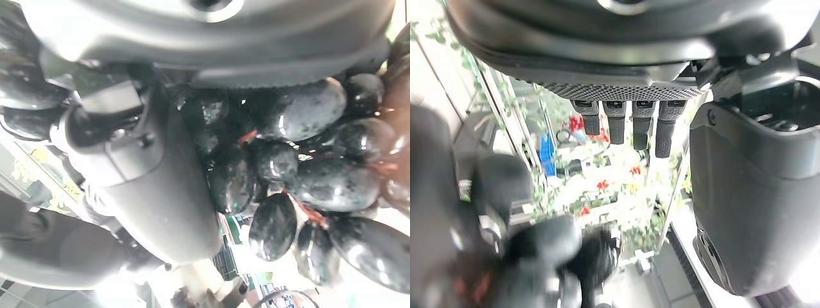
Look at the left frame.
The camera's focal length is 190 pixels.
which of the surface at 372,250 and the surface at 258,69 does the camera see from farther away the surface at 372,250
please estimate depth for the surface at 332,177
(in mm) approx. 92 mm
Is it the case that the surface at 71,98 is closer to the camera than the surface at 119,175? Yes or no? no
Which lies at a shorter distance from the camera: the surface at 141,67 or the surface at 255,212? the surface at 141,67
